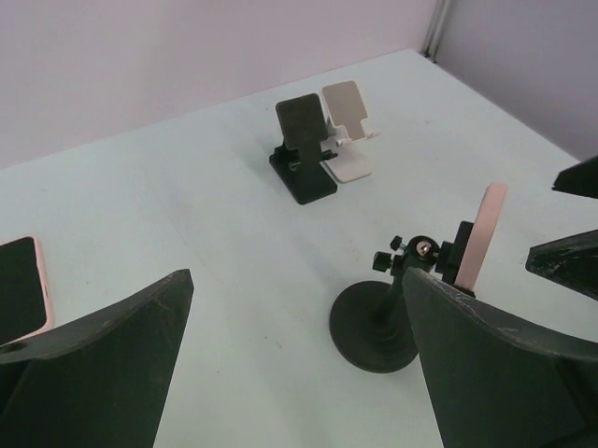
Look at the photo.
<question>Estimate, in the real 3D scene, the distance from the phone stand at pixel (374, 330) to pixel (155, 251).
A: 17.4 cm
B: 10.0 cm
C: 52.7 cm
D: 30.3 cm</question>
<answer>D</answer>
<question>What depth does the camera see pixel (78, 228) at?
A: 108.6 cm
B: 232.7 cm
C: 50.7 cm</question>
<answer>C</answer>
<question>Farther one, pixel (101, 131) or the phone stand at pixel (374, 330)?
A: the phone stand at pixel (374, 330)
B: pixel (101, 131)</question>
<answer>B</answer>
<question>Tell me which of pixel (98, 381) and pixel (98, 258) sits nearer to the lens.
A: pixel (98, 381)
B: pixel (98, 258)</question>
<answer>A</answer>
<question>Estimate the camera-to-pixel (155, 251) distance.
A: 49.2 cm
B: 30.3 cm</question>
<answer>A</answer>
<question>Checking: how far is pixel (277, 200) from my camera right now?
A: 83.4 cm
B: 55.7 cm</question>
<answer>B</answer>
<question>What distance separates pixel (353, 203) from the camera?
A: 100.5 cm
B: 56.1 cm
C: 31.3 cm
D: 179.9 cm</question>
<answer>B</answer>
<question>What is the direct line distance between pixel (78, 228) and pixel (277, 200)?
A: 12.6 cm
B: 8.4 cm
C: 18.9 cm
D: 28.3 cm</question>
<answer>D</answer>
